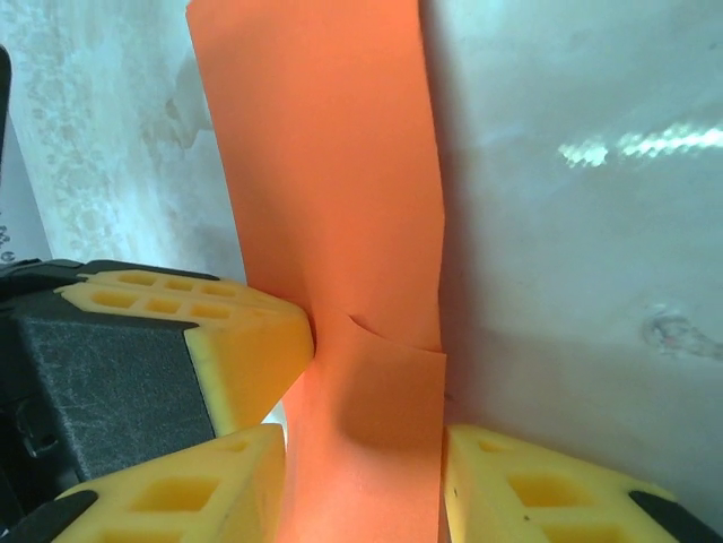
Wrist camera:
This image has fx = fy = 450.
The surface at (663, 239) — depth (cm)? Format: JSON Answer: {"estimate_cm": 6.2}
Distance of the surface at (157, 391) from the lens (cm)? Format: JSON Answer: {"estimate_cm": 9.3}
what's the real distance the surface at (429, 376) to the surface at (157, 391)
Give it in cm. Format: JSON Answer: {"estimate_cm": 5.8}
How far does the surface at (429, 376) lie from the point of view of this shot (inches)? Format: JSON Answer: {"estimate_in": 3.8}
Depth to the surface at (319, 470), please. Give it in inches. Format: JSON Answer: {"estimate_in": 5.0}
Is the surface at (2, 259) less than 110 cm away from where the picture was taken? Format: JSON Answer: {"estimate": true}
